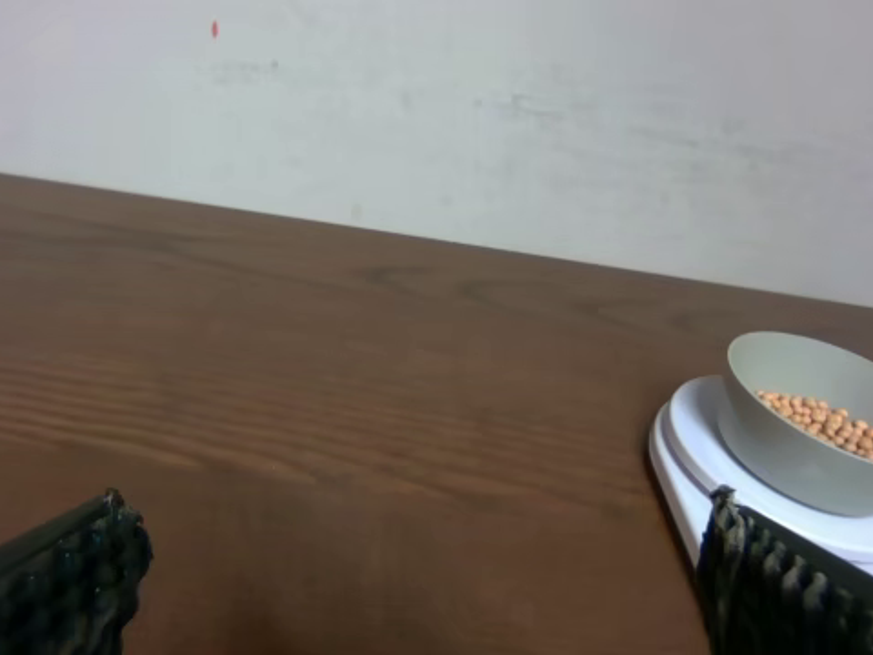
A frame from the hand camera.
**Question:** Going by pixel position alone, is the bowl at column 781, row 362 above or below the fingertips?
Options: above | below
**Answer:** above

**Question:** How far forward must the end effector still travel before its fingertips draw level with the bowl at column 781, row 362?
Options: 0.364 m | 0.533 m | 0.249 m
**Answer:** 0.249 m

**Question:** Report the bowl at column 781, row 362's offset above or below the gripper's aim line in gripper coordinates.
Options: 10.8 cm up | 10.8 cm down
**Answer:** 10.8 cm down

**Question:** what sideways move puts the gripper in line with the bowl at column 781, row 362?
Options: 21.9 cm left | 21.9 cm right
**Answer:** 21.9 cm right

